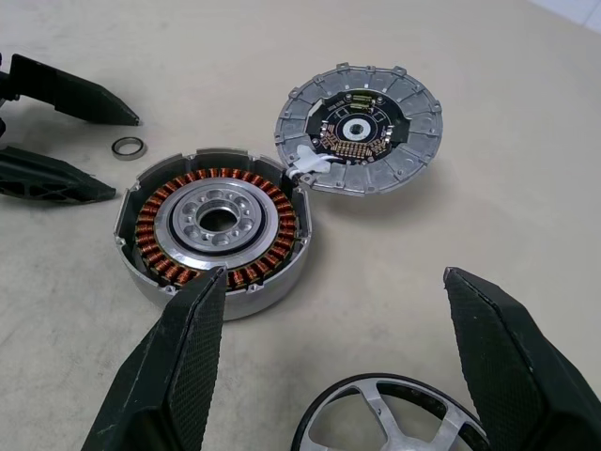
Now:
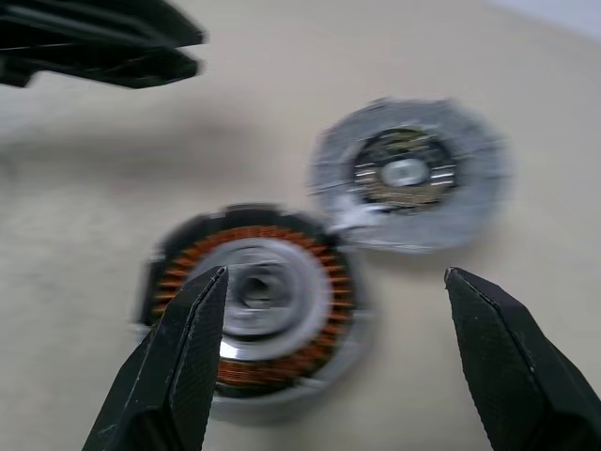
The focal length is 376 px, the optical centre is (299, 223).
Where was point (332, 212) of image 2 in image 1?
[293, 159]
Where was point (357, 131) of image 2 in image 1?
[321, 91]
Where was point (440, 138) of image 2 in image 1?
[391, 101]
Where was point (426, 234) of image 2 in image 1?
[368, 180]
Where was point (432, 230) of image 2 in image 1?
[373, 178]
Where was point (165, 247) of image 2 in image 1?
[144, 179]
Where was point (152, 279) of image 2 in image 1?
[131, 204]
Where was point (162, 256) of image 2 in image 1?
[141, 187]
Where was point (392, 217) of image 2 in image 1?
[343, 166]
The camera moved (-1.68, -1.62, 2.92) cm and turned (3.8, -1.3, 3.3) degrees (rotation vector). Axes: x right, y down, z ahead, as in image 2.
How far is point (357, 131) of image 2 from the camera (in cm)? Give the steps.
Same point in image 1: (321, 91)
Lens distortion: small
With the camera's turn undone = (321, 91) rotated by (-3.8, 1.3, -3.3) degrees = (322, 117)
Shift in x = 322 - 357 = -35 px
Pixels from centre = 322 - 299 = 23 px
Depth = (focal length * move right - pixels from centre * move ahead) / shift = (376 * (-1.68) - 23 * 2.92) / (-35) = (-631.68 - 67.16) / (-35) = -698.84 / (-35) = 20.0 cm
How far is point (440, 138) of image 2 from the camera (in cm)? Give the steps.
Same point in image 1: (391, 101)
Lens distortion: small
With the camera's turn undone = (391, 101) rotated by (-3.8, 1.3, -3.3) degrees = (392, 122)
Shift in x = 392 - 440 = -48 px
Pixels from centre = 392 - 299 = 93 px
Depth = (focal length * move right - pixels from centre * move ahead) / shift = (376 * (-1.68) - 93 * 2.92) / (-48) = (-631.68 - 271.56) / (-48) = -903.24 / (-48) = 18.8 cm
